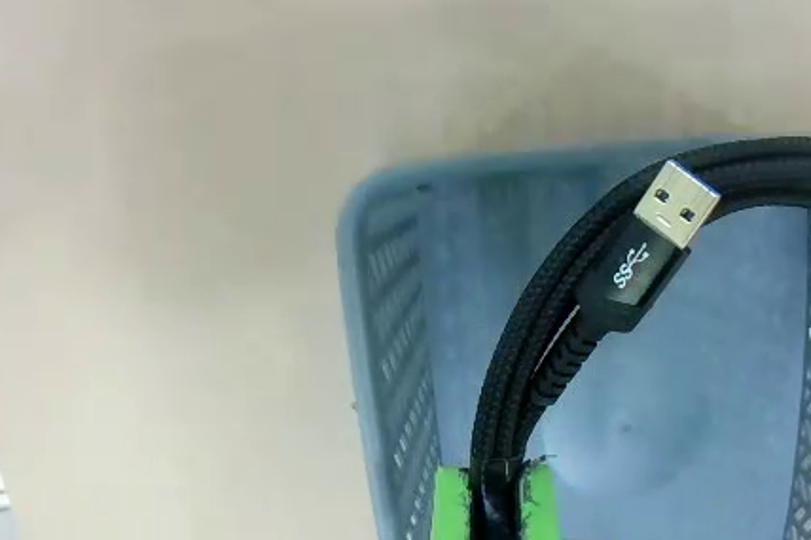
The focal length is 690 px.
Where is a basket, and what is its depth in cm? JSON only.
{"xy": [747, 444], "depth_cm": 36.2}
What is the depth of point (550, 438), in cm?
35.9
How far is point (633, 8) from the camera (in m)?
0.302
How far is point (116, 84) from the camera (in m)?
0.307
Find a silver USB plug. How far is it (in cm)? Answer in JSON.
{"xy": [675, 207], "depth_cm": 11.6}
